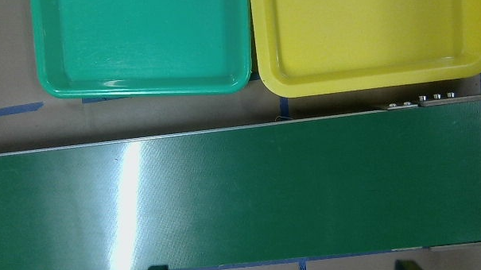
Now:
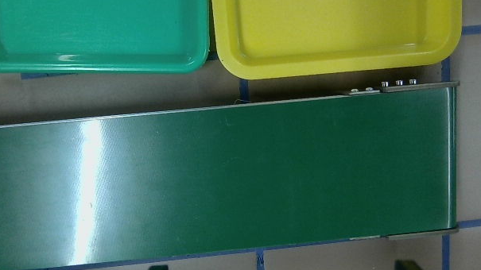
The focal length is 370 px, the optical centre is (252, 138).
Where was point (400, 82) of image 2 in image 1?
[438, 95]
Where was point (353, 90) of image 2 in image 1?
[391, 105]
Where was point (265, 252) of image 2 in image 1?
[307, 263]
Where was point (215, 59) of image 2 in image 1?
[257, 79]
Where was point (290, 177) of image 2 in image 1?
[331, 190]
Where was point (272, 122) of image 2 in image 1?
[312, 138]
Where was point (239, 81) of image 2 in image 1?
[279, 99]
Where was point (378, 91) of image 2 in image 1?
[416, 105]
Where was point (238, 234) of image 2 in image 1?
[282, 245]
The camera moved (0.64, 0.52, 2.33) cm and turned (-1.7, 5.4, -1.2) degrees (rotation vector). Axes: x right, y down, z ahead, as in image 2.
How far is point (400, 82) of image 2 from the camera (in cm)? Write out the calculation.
Match in image 1: (438, 95)
Lens distortion: small
Corrected for the turn = (438, 95) rotated by (1.7, -5.4, 1.2) degrees = (398, 89)
Shift in y = 89 − 82 = 7 px, too small to triangulate
Depth by eye ≈ 37.2 cm
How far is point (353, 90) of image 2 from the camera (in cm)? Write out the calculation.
Match in image 1: (391, 105)
Lens distortion: small
Corrected for the turn = (391, 105) rotated by (1.7, -5.4, 1.2) degrees = (354, 98)
Shift in y = 98 − 90 = 8 px, too small to triangulate
Depth by eye ≈ 37.1 cm
